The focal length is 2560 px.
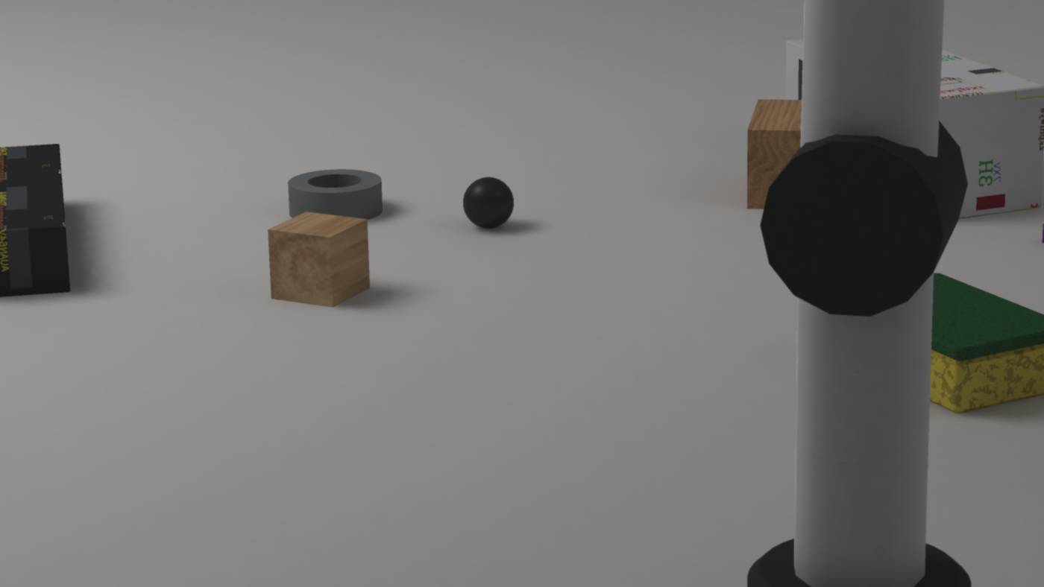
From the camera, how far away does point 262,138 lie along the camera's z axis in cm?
169.7

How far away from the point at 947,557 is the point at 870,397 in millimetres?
87

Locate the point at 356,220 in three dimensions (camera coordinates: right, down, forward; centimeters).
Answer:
(-8.8, -3.9, 135.5)

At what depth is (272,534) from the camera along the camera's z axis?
1042 millimetres

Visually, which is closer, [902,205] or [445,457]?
[902,205]

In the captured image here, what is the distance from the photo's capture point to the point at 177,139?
169.8cm

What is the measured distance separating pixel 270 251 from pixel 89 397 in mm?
170

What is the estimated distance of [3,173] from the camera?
1.468 m

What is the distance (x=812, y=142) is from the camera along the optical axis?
0.849m

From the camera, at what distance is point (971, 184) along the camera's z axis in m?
1.471

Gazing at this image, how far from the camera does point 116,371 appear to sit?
1.243m

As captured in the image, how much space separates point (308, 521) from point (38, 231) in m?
0.370

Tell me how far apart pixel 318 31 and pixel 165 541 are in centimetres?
104.9

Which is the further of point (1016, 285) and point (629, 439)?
point (1016, 285)

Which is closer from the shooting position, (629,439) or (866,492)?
(866,492)

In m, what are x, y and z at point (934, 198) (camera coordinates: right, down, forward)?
(0.134, -0.031, 0.828)

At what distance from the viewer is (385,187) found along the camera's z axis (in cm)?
156.9

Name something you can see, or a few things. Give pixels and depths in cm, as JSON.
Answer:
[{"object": "block", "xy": [770, 145], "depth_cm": 149.1}, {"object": "cube", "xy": [318, 259], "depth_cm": 133.1}]
